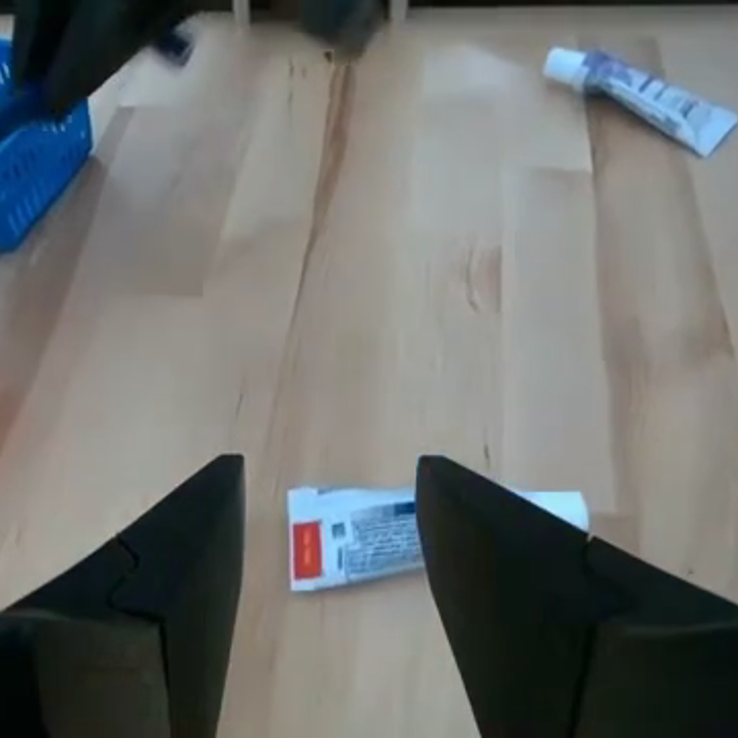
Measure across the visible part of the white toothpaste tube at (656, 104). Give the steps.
True size ≈ 10.3 cm
Opposite edges: (551, 51), (724, 138)
Size in the image = √((724 − 551)² + (138 − 51)²) = 194 px
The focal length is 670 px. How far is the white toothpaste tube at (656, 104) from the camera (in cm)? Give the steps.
Distance = focal length × true size ÷ size in the image = 670 × 10.3 ÷ 194 = 35.6 cm
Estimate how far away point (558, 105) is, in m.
0.37
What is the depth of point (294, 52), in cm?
43.2
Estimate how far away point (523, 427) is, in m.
0.26
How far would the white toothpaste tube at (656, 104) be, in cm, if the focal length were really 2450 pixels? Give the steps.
Distance = focal length × true size ÷ size in the image = 2450 × 10.3 ÷ 194 = 130.1 cm
